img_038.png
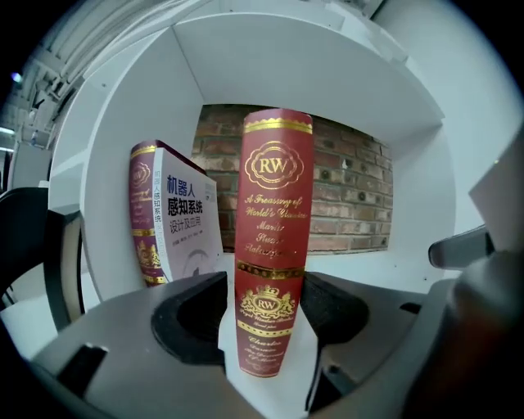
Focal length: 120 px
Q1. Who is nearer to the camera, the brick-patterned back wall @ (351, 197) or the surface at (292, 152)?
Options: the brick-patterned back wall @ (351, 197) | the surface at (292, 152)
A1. the surface at (292, 152)

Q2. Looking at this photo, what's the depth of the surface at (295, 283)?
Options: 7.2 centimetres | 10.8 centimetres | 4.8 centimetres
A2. 7.2 centimetres

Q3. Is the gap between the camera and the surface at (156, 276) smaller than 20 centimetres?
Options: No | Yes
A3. Yes

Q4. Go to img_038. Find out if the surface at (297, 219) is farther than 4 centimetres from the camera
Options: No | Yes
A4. Yes

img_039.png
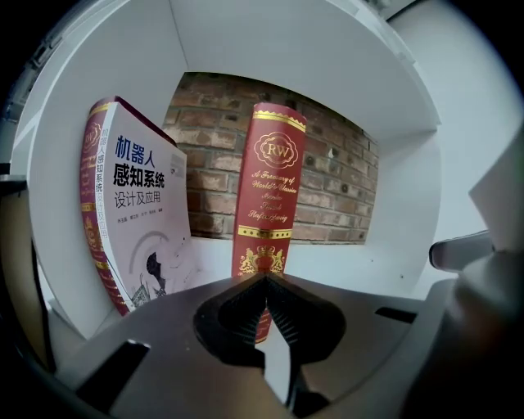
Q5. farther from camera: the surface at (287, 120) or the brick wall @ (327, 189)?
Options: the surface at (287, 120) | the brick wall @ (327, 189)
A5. the brick wall @ (327, 189)

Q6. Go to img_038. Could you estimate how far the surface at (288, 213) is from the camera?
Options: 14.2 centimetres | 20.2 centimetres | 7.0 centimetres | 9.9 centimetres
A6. 7.0 centimetres

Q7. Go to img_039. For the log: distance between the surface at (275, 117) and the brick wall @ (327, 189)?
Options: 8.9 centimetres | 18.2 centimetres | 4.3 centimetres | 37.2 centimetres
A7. 37.2 centimetres

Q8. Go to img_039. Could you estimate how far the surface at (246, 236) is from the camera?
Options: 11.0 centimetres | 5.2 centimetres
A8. 11.0 centimetres

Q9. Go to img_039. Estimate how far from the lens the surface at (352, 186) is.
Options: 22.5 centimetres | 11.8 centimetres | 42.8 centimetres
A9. 42.8 centimetres

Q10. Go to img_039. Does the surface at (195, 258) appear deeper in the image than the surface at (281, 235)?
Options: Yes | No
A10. Yes

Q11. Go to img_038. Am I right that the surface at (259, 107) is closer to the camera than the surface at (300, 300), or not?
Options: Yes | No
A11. No

